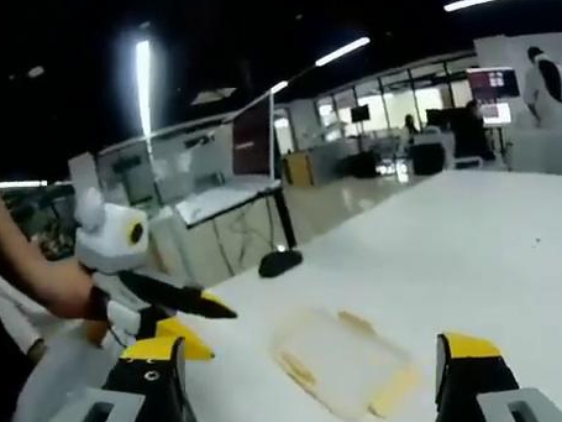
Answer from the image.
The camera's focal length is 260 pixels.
Q: How much distance separates the camera from the surface at <194, 349>? A rough figure will do. Say it as you would aloud.
A: eighteen centimetres
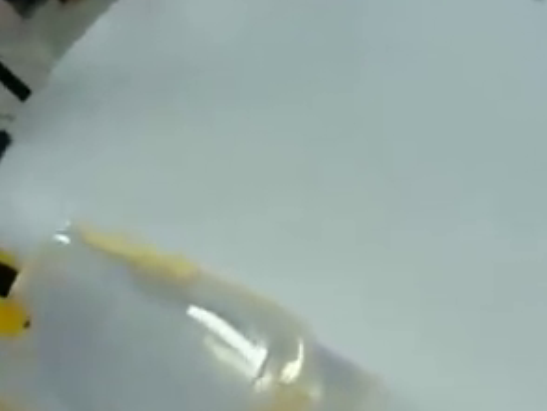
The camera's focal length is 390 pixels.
Q: How much distance separates the camera from the surface at <41, 132>? A rough figure will do. Say it as you would aloud.
A: forty-seven centimetres
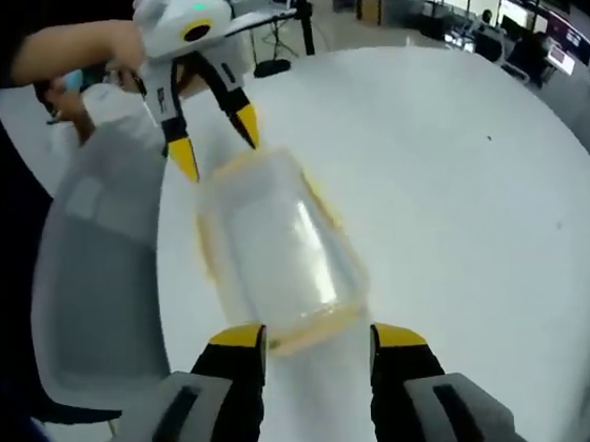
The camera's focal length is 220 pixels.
Q: How much distance separates the camera from the surface at <489, 117>? A rough figure will do. Say it as you would aloud.
A: thirty centimetres
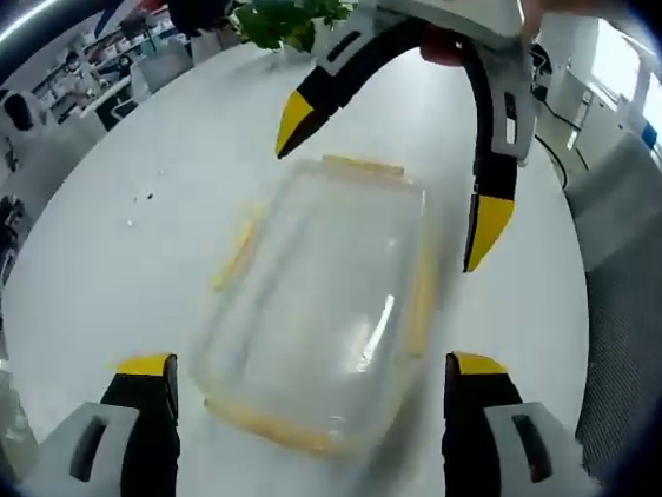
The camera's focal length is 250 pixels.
Q: How much distance separates the camera from the surface at <489, 356>? A rough figure will do. Say it as you would aloud.
A: sixteen centimetres
